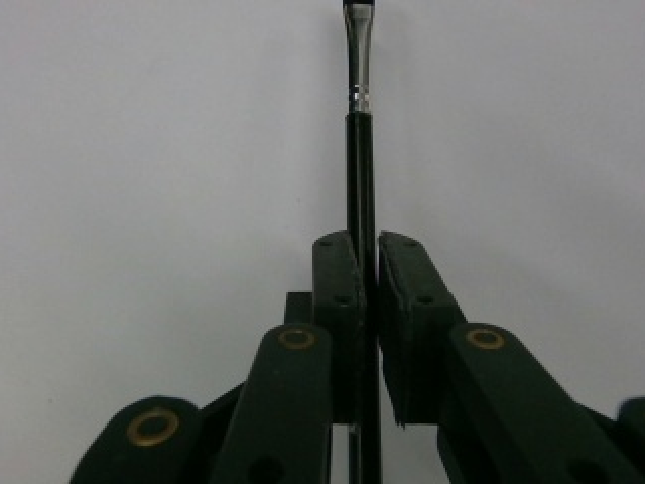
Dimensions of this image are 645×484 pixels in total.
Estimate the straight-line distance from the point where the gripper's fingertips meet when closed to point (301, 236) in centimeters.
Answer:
2.9

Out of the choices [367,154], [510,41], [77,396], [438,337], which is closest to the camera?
[438,337]

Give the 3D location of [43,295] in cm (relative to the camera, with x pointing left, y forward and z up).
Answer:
(8.5, 13.3, -1.6)

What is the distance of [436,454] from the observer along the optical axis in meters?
0.114

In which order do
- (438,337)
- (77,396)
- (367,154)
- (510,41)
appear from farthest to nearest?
(510,41)
(77,396)
(367,154)
(438,337)

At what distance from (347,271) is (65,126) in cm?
12.0

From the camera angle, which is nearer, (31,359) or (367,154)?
(367,154)

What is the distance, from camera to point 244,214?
0.138 meters

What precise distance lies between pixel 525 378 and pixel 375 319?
35 millimetres

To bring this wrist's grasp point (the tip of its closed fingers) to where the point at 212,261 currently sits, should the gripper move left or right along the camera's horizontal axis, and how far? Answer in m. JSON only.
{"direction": "left", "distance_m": 0.043}

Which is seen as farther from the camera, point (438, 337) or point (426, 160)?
point (426, 160)

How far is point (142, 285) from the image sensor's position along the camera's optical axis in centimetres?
13.3

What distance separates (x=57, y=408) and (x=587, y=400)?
0.151 meters

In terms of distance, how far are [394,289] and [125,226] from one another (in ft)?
0.312

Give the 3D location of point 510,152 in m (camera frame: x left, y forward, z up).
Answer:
(-0.060, 0.140, 0.029)

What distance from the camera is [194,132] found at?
14.5cm

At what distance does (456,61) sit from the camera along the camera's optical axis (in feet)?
0.485

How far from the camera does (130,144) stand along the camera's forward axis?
0.144m

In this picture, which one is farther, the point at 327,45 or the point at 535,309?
the point at 327,45

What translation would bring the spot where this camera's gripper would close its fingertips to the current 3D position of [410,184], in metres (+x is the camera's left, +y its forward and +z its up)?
(-0.018, 0.026, 0.025)

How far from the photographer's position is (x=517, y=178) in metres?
0.137

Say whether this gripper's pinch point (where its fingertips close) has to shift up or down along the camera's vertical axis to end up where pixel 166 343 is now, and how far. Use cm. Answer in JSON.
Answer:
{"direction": "down", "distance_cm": 2.4}

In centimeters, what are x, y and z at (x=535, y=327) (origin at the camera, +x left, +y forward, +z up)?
(-6.2, 12.7, -2.5)

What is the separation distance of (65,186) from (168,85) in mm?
47

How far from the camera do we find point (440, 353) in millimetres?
75

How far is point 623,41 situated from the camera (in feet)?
0.485

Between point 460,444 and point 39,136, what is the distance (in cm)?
15.6
